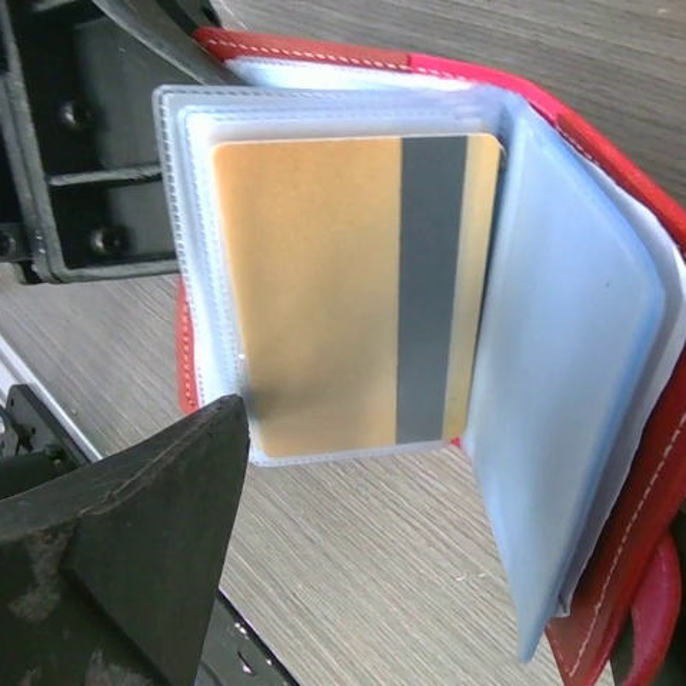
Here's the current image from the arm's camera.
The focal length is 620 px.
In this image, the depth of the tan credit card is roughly 12cm.
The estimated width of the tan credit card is 5cm.
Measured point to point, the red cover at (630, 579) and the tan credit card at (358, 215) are 8cm apart.
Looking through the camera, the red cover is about 10cm away.
